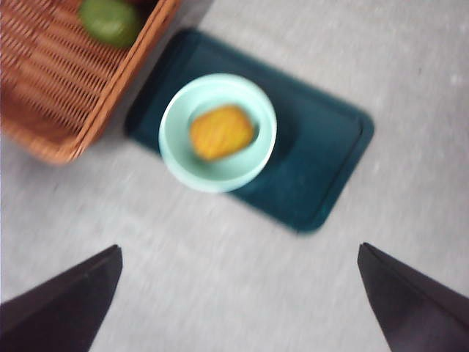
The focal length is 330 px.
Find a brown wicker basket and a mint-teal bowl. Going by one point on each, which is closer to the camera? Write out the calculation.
Brown wicker basket: pixel (64, 80), depth ≈ 41.4 cm
Mint-teal bowl: pixel (209, 92), depth ≈ 35.8 cm
Depths: 35.8 < 41.4
Closer to the camera: mint-teal bowl
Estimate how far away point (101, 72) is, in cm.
41.2
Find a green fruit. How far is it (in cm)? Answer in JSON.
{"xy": [111, 21], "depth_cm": 36.3}
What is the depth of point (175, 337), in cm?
37.8
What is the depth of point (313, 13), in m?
0.402
